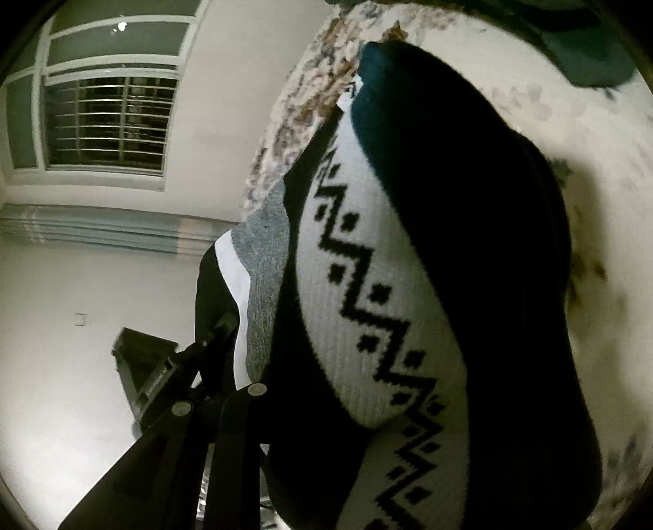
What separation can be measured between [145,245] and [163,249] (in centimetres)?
15.2

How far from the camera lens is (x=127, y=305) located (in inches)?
57.11

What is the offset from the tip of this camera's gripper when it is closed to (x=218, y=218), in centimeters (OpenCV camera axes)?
(-78.6, -45.0, 156.8)

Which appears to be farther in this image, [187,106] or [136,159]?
[136,159]

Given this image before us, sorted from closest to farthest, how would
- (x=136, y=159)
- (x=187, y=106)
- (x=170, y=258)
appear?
(x=187, y=106), (x=136, y=159), (x=170, y=258)

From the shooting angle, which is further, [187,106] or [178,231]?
[178,231]

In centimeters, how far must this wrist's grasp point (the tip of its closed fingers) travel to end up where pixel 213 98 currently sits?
129.9

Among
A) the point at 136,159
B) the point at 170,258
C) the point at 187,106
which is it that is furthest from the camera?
the point at 170,258

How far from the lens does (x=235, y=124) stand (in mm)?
1070

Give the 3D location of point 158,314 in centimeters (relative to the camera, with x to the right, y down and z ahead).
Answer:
(-125.3, 29.7, 156.2)

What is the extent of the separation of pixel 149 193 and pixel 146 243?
1.320 ft

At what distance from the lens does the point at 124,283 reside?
150.2 centimetres

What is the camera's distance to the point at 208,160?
4.070 ft

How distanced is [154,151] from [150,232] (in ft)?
1.934

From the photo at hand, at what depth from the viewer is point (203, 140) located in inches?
43.64

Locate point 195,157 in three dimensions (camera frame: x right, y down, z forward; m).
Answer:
(-0.757, -0.678, 1.201)

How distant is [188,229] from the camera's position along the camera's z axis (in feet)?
5.290

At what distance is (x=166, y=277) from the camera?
172.8cm

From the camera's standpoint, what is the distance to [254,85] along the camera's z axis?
89.0cm

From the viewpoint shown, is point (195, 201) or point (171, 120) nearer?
point (171, 120)

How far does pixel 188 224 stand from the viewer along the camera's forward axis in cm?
163.1

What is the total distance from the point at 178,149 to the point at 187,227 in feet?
2.085

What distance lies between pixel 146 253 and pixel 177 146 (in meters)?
0.990

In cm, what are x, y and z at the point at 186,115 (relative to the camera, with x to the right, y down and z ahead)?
(-71.3, -81.4, 94.6)

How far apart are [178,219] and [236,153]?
29.34 inches
